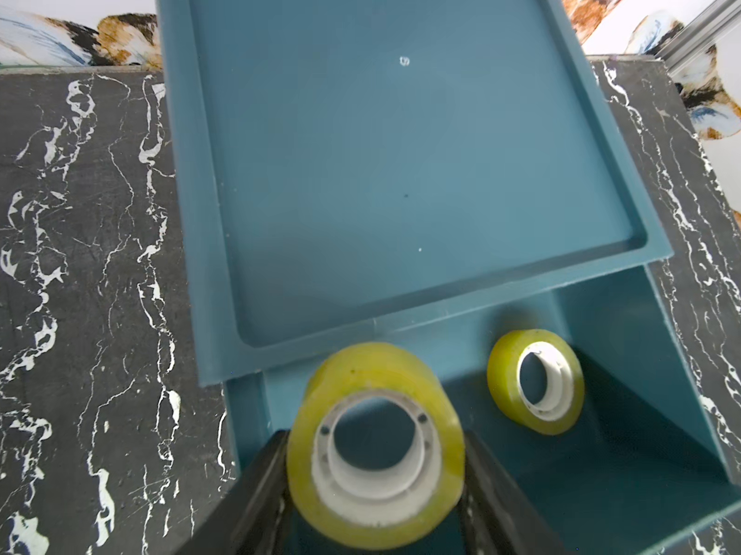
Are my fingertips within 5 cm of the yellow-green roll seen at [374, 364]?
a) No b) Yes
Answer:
b)
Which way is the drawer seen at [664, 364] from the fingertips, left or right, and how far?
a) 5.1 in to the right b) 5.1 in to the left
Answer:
a)
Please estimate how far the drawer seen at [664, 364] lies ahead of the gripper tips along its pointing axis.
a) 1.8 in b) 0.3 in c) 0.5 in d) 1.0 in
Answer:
a)
